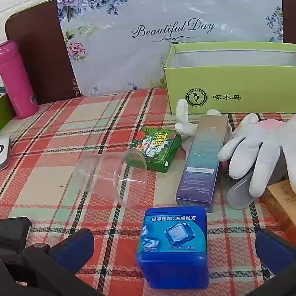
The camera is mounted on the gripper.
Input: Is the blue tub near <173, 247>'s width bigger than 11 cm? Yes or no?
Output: no
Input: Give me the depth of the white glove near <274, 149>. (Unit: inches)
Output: 10.8 in
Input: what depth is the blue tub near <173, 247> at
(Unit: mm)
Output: 186 mm
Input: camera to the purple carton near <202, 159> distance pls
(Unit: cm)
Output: 30.2 cm
